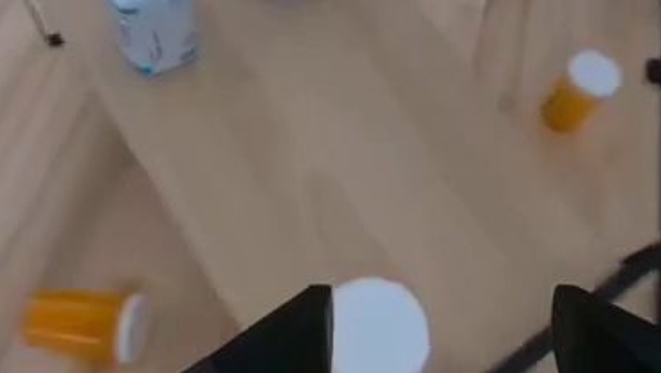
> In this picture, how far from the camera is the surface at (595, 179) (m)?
0.509
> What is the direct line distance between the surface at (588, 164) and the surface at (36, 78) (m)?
0.473
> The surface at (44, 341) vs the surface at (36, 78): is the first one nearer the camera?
Yes
